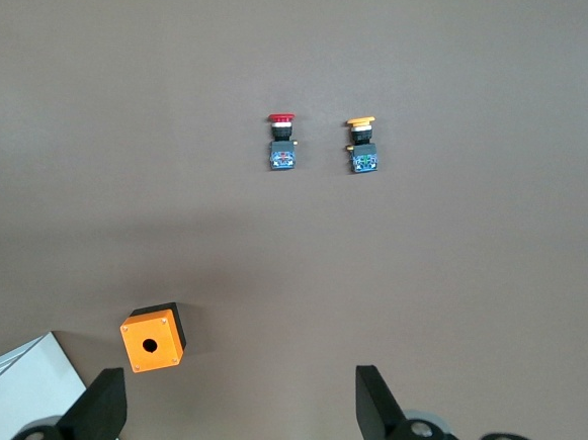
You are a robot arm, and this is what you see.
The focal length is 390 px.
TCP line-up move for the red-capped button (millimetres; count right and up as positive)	29, 172
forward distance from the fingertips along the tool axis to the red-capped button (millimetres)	406
